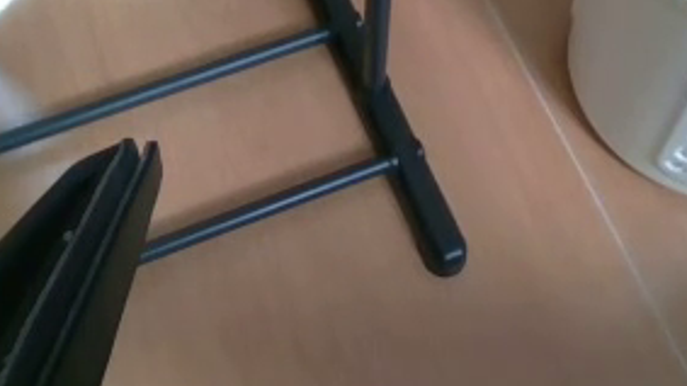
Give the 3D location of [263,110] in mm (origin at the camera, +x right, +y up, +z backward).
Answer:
(-84, 88, -849)

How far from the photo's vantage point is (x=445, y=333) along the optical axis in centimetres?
75.3

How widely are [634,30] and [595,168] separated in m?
0.218

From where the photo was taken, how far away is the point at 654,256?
77.7 cm

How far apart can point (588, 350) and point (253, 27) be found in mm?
493

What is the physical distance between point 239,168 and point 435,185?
0.666ft

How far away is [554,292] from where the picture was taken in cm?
76.6

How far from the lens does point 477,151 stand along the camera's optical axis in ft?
2.710

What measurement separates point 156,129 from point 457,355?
38.3cm

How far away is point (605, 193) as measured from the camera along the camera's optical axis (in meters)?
0.804

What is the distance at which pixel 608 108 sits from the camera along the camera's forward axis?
29.81 inches

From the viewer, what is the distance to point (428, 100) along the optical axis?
0.850 m

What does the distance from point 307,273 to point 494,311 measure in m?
0.185

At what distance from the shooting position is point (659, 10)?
57.8cm

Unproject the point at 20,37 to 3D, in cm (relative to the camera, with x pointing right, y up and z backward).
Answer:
(-35.3, 17.1, -88.7)

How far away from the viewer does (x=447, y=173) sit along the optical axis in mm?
817

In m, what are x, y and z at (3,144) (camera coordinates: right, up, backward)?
(-0.343, 0.050, -0.821)

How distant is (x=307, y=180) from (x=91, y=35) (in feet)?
0.976
